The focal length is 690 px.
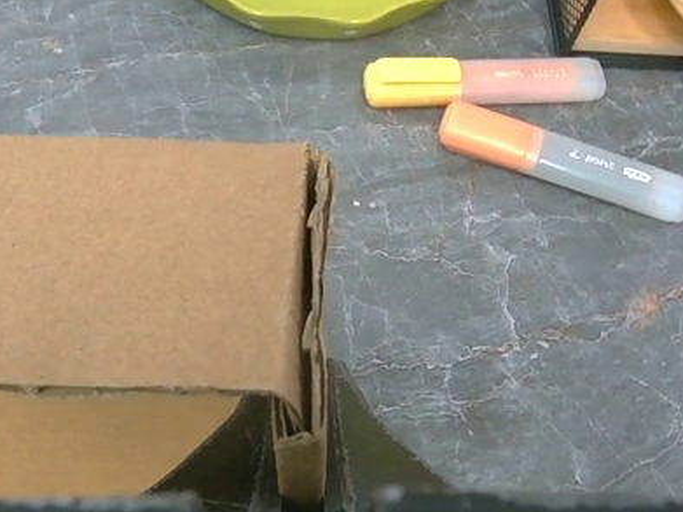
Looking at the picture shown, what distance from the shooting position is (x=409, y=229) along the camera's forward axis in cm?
31.0

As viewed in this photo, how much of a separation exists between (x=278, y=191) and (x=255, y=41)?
0.823 ft

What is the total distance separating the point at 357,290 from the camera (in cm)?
29.5

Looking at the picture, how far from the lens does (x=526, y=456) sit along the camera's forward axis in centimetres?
27.0

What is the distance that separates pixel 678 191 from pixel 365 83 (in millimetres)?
152

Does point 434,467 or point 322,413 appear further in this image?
point 434,467

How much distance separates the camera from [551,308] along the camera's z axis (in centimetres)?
29.9

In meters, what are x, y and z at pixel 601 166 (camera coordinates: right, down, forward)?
(0.118, -0.040, 0.314)

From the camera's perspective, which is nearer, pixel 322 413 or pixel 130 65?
pixel 322 413

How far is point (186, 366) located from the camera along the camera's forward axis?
100 mm

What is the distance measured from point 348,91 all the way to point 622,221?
5.66 inches

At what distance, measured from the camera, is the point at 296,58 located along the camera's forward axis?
34.7 centimetres

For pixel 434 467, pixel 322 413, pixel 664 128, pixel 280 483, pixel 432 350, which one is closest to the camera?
pixel 280 483

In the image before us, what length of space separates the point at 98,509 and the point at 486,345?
10.52 inches

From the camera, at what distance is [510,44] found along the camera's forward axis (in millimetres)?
362

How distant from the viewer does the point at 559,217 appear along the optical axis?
1.046 ft

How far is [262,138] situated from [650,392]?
0.670ft

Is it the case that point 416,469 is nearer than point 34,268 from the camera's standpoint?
Yes

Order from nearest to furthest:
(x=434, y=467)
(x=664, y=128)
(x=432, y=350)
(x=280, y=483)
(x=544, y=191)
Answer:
(x=280, y=483), (x=434, y=467), (x=432, y=350), (x=544, y=191), (x=664, y=128)

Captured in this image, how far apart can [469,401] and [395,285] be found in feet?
0.189

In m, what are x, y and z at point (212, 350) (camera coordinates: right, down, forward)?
(-0.019, 0.014, 0.102)

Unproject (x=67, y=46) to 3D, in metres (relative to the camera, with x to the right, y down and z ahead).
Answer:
(-0.138, -0.105, 0.340)

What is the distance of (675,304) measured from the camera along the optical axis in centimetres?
30.4
